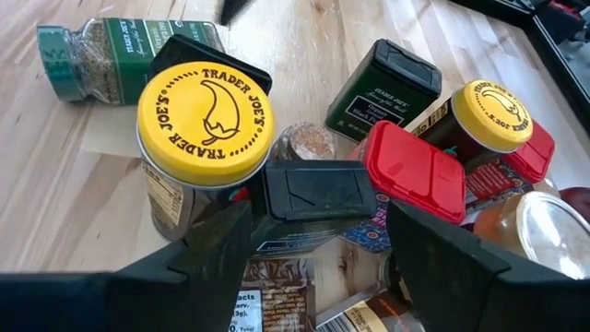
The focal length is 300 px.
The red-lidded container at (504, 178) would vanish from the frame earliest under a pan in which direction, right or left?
Left.
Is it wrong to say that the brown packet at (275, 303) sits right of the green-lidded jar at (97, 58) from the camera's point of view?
No.
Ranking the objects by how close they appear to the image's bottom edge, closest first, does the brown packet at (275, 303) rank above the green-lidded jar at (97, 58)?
Yes.
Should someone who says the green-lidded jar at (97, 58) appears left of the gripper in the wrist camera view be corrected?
No.
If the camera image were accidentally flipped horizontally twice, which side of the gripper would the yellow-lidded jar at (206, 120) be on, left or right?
Left.
